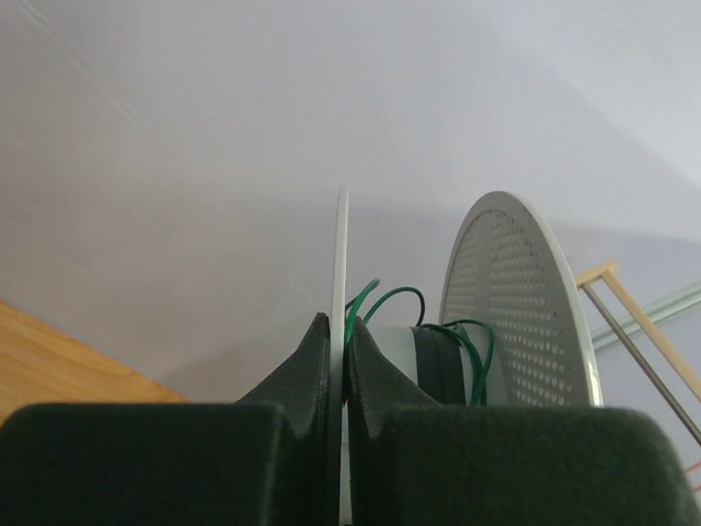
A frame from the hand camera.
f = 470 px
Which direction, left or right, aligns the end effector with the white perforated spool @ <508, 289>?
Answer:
My answer: right.
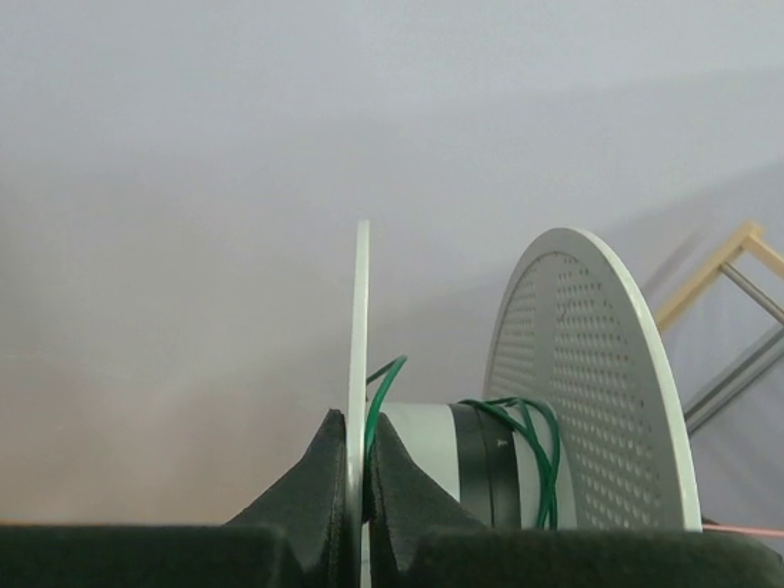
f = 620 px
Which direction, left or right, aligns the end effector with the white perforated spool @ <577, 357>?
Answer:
My answer: right.
